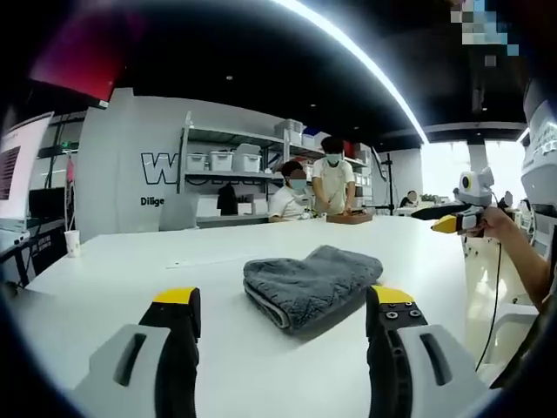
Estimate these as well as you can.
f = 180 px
Question: Of the two, the surface at <300, 224> and the surface at <158, 187>, which is closest to the camera?
Answer: the surface at <300, 224>

Question: Any idea how far the surface at <364, 144> is from the surface at <236, 131>?
Answer: 13.5 ft

Question: Which of the two, the surface at <236, 131> or the surface at <364, 144>, is further from the camera?
Answer: the surface at <364, 144>

Question: Compute the depth of the surface at <247, 171> in camera coordinates.
Answer: 7.6 ft

Question: How much distance lies between the surface at <158, 187> and the surface at <300, 224>, point to point?
Answer: 6.8 ft

Question: Could you estimate how far the surface at <400, 169> is from the camera?
Answer: 16.1 ft

